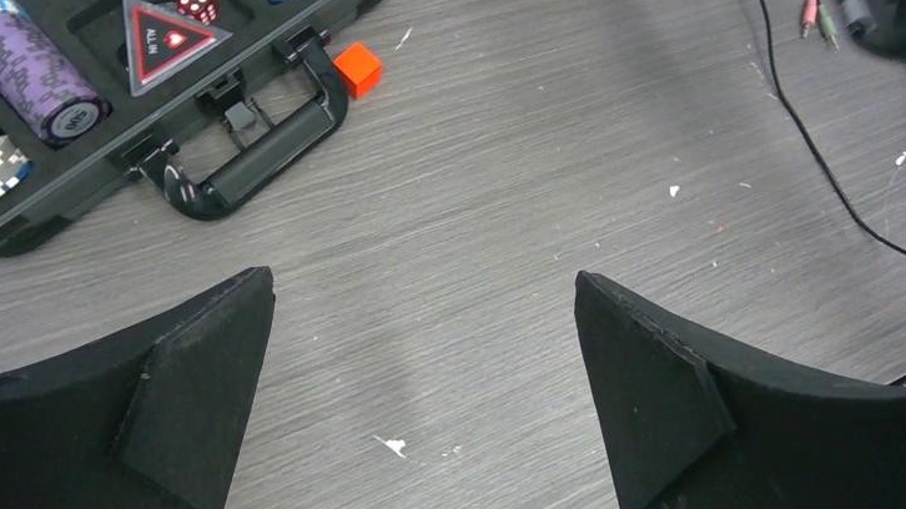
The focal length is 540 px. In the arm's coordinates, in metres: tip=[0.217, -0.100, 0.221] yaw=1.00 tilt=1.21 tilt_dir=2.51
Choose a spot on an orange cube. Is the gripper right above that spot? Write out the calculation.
Orange cube: pixel (356, 63)
Where the gripper would land: (372, 350)
Gap right in the picture: about -0.020 m
Gap up in the picture: about 0.194 m
Picture right, in the arm's axes = (cos(yaw), sin(yaw)) = (cos(1.00), sin(1.00)) = (0.540, 0.841)
Picture up, in the arm's axes = (-sin(yaw), cos(yaw)) = (-0.841, 0.540)
Move = gap right * picture right + gap up * picture up = -0.020 * (0.540, 0.841) + 0.194 * (-0.841, 0.540) = (-0.174, 0.088) m
Goal = tip + move = (0.217, -0.100) + (-0.174, 0.088) = (0.043, -0.012) m
Length of the move = sqrt((-0.174)^2 + 0.088^2) = 0.195 m
Lined up (within 0.02 m)? 0.195 >= 0.02, so no
